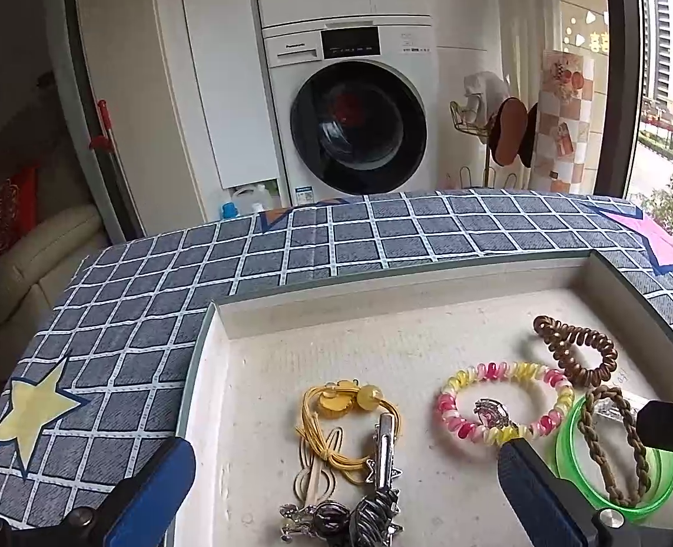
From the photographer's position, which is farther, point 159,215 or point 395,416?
point 159,215

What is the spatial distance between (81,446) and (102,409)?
3.3 centimetres

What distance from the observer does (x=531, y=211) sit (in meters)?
0.373

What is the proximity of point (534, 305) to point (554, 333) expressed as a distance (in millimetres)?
57

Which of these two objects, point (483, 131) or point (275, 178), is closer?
point (483, 131)

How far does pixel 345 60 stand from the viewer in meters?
1.135

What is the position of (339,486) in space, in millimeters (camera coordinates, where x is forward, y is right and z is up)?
(148, 1, -98)

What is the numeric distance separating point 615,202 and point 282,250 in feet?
1.472

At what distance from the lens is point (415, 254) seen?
31.4 centimetres

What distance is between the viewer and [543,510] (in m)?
0.064

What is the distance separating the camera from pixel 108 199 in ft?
3.409

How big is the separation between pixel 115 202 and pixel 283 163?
64.1 cm

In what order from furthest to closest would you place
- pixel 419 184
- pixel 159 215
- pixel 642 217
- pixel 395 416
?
pixel 419 184
pixel 159 215
pixel 642 217
pixel 395 416

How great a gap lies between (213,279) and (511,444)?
290mm

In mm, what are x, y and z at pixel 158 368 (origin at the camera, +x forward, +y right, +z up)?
(233, -129, -64)

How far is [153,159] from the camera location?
965mm

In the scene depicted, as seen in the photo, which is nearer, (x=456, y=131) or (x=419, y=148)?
(x=419, y=148)

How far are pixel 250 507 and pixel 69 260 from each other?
1114 mm

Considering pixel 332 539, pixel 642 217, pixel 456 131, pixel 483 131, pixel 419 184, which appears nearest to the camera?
pixel 332 539

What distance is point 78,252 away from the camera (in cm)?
96.2

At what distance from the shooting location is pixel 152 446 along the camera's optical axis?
179 mm

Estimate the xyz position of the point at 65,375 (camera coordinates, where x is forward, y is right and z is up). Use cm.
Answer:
(23.9, -23.4, -7.5)

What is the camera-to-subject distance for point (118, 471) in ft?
0.538
